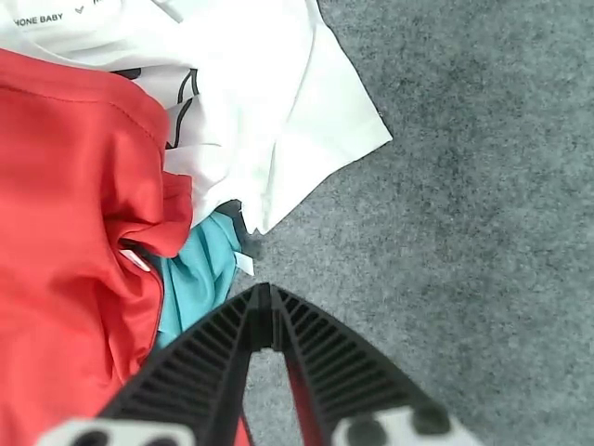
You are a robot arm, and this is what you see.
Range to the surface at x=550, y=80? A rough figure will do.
24 centimetres
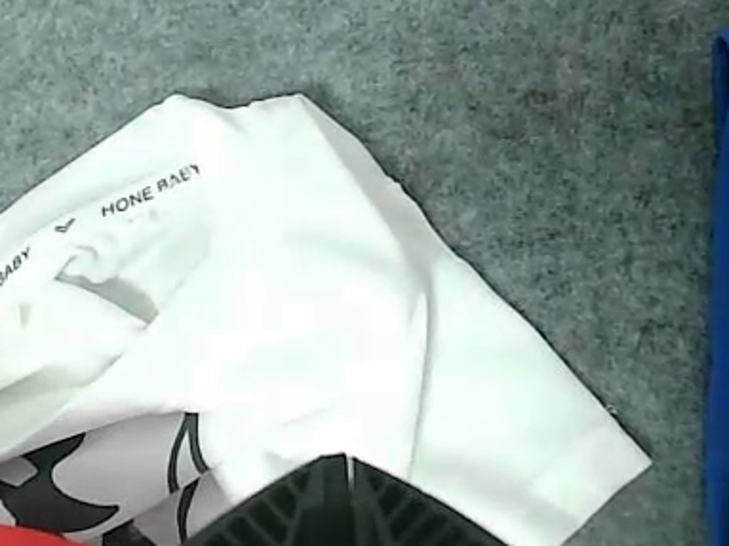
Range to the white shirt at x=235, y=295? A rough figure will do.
22 centimetres
